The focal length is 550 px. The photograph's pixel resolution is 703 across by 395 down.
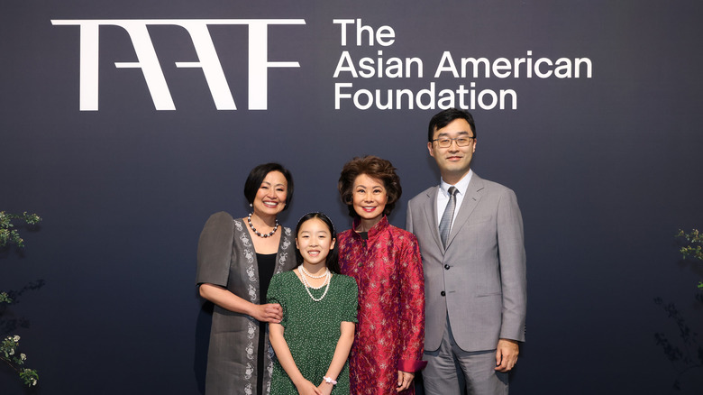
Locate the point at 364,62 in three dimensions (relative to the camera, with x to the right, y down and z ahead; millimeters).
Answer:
(83, -858, 3480)

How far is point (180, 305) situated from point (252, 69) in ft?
5.16

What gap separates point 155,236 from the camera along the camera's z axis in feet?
11.5

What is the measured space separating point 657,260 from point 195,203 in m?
2.97

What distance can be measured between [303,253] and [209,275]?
0.53 metres

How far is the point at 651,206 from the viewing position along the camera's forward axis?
3.49 metres

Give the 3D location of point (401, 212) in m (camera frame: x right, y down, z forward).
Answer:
(0.32, 0.10, 3.50)

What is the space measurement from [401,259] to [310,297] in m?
0.45

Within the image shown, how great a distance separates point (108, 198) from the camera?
352 cm

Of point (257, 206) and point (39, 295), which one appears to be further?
point (39, 295)

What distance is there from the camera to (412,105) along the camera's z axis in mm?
3482

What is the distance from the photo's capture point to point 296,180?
137 inches

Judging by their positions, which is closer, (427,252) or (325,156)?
(427,252)

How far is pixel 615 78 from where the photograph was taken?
11.5 feet

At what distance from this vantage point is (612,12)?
349 cm

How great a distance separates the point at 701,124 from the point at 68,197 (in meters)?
4.08

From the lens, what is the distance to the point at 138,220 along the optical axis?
351cm

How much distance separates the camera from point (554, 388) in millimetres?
3451

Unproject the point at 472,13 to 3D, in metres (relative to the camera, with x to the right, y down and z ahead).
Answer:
(0.78, -1.17, 3.50)

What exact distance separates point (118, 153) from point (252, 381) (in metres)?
1.76

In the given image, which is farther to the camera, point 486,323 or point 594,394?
point 594,394
